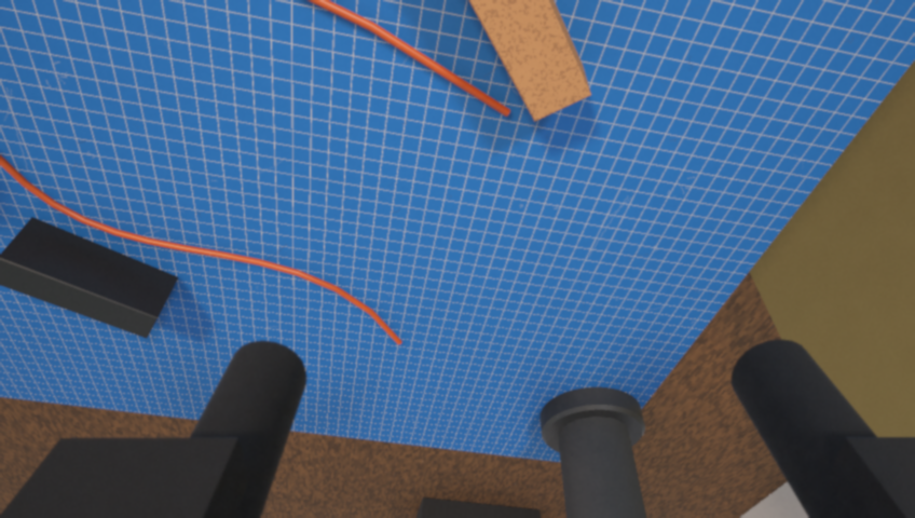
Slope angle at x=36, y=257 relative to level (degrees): 90
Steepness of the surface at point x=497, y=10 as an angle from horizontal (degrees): 0
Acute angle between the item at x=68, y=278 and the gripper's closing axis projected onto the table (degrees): 36
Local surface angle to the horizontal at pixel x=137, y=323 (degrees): 0
